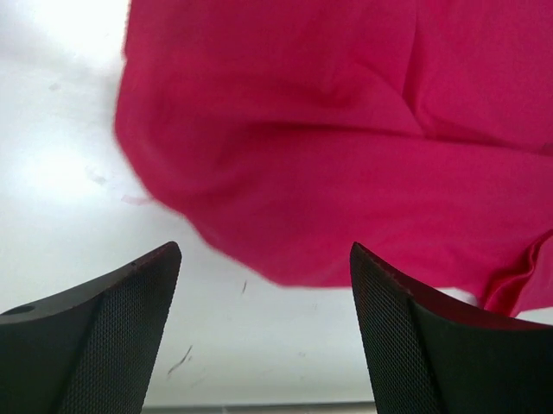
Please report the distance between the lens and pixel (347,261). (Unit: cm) Depth: 29.9cm.
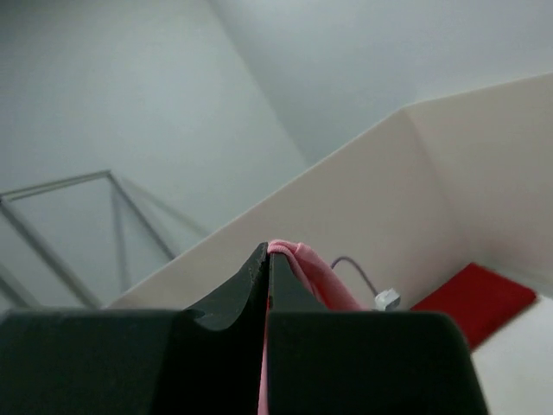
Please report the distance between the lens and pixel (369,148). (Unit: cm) Depth: 90.2cm.
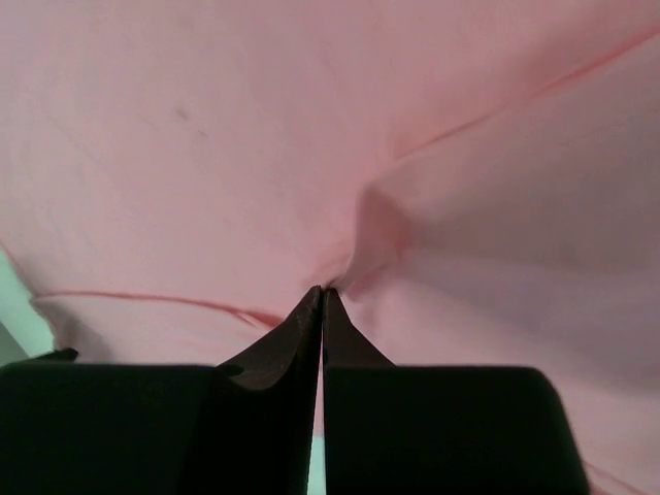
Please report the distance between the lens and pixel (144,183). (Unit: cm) Depth: 22.2cm.
